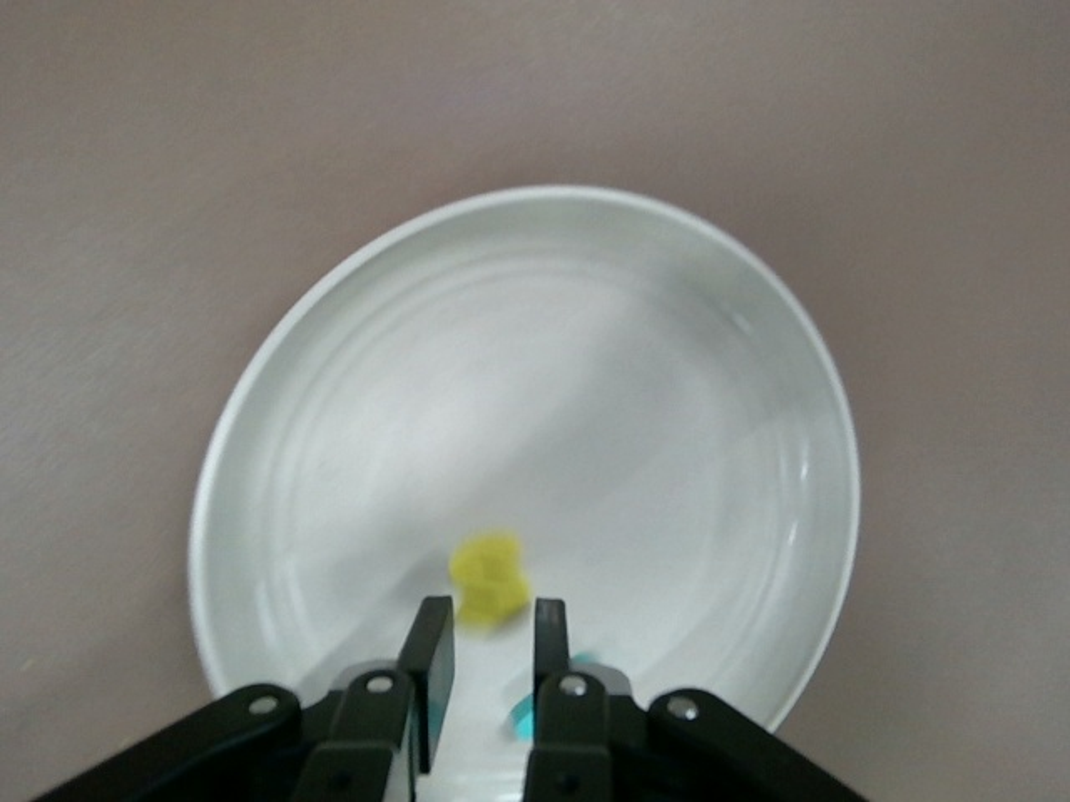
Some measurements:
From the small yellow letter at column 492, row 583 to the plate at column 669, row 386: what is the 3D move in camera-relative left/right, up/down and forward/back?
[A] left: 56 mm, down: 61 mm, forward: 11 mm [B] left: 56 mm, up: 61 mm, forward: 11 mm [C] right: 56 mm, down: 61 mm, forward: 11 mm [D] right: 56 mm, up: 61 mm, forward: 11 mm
D
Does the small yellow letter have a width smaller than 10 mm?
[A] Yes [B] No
B
